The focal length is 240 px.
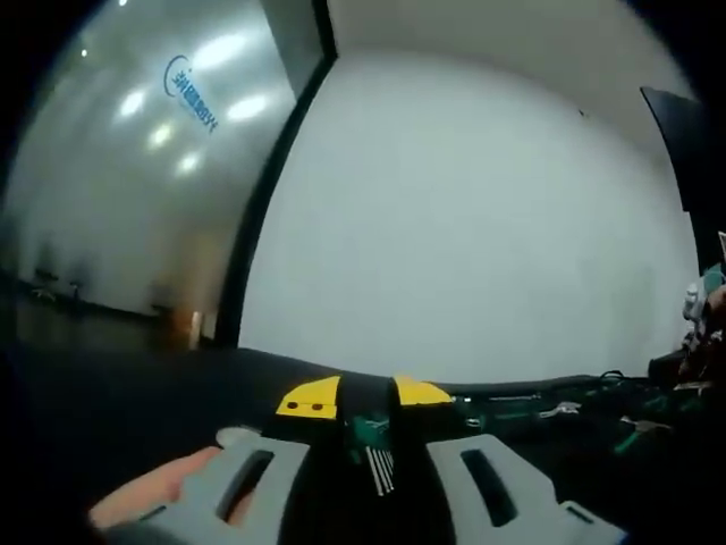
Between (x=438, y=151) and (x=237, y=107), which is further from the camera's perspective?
(x=438, y=151)

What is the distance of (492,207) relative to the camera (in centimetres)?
69.1

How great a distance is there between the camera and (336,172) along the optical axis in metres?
0.74

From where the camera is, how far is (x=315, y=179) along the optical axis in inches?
29.21

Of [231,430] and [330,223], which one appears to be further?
[330,223]

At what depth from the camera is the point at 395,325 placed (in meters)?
0.63

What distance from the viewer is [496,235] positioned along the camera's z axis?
670mm

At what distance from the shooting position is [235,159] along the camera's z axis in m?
0.57

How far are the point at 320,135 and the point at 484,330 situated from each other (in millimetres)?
868

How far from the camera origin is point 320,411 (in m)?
0.08

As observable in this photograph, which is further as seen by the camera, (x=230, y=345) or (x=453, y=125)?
(x=453, y=125)

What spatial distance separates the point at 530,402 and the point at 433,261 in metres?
0.46

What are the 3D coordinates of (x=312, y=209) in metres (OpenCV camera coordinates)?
(-0.173, -0.198, 0.717)

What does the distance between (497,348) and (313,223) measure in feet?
2.16

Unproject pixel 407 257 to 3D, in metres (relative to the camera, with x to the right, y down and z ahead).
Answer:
(0.111, -0.045, 0.668)

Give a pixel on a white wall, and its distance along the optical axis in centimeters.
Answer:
(477,227), 67.8 centimeters

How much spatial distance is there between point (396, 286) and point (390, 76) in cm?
100.8

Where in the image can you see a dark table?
(125,386)

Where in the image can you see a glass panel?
(148, 148)

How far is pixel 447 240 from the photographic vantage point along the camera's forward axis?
67.4 cm
